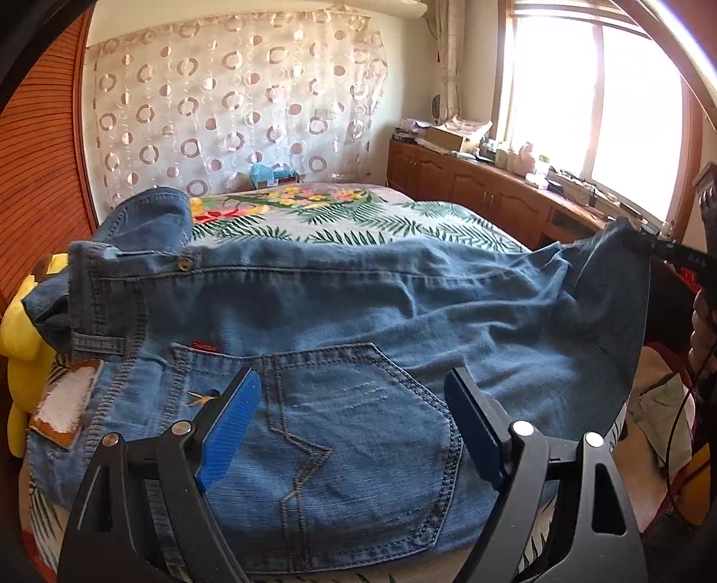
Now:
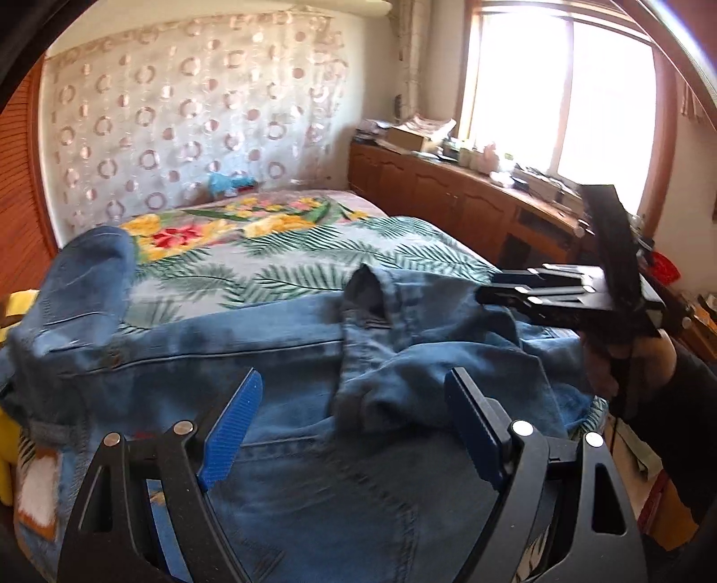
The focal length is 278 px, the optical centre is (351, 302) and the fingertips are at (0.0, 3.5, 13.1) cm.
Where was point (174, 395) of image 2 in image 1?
[239, 307]
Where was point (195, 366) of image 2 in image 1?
[265, 278]
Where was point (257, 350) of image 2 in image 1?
[322, 269]
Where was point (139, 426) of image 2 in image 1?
[197, 335]
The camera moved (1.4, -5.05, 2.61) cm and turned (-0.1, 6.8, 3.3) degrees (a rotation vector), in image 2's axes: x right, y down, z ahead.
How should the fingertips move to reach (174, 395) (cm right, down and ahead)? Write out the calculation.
Same point in image 1: (239, 307)
Lens distortion: too large to triangulate
Depth by eye: about 13.8 cm
Right of the camera: about -10.9 cm
Down from the camera: about 5.7 cm
Offset = (right, down, depth) - fingertips = (-10.9, 5.7, 13.8) - (0.0, 3.5, 13.1) = (-10.9, 2.2, 0.7) cm
Between the fingers? no
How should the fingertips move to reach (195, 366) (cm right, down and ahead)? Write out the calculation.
Same point in image 1: (265, 278)
Lens distortion: too large to triangulate
Depth by eye: about 14.6 cm
Right of the camera: about -9.4 cm
Down from the camera: about 3.9 cm
Offset = (right, down, depth) - fingertips = (-9.4, 3.9, 14.6) - (0.0, 3.5, 13.1) = (-9.4, 0.4, 1.5) cm
Between the fingers? no
